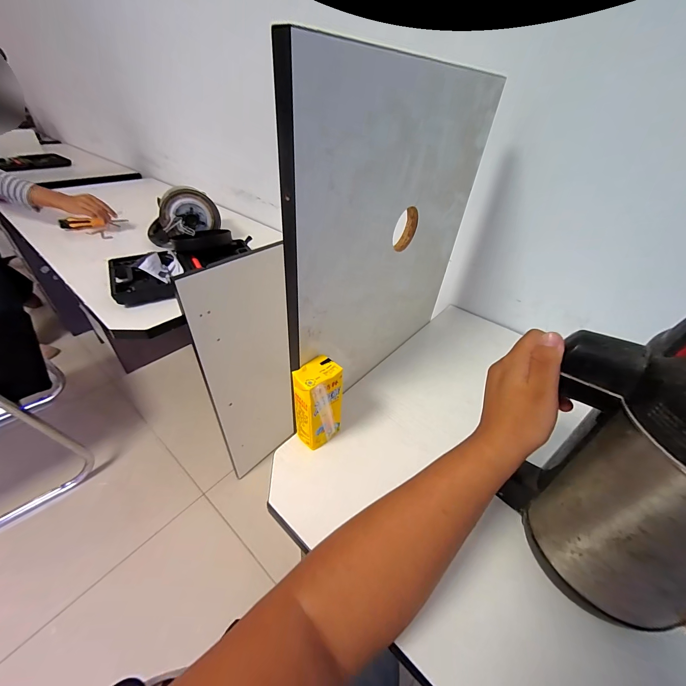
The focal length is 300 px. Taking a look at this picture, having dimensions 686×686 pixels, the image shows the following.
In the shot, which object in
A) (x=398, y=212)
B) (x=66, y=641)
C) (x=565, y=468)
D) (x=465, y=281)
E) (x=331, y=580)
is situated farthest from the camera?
(x=66, y=641)

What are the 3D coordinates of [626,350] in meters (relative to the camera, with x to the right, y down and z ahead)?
(0.207, 0.006, 0.221)

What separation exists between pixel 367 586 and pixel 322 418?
197 millimetres

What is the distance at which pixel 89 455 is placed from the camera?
43.65 inches

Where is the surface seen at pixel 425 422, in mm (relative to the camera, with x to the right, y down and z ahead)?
(129, 124, 476)

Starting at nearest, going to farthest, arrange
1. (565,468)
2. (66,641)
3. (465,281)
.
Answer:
(565,468) < (465,281) < (66,641)

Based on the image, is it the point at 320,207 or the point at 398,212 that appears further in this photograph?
the point at 398,212

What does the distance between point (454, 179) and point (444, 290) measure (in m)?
0.335

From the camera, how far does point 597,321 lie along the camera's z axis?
1.877ft

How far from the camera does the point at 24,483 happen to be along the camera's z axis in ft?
3.643

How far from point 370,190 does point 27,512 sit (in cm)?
149.8

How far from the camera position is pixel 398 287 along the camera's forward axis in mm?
490

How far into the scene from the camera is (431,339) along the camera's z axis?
0.661 metres

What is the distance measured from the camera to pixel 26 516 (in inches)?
40.09

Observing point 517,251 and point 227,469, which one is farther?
point 227,469

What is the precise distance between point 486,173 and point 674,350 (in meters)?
0.523

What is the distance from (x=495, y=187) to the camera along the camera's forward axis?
59.7 cm

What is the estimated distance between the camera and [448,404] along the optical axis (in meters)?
0.494

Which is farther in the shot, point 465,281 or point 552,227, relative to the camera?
point 465,281

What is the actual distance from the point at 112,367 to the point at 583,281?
6.457ft

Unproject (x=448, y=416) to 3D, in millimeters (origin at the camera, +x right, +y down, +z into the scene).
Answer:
(165, 114, 475)

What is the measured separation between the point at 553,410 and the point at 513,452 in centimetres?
4.6

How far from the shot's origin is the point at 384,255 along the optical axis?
41.0 cm
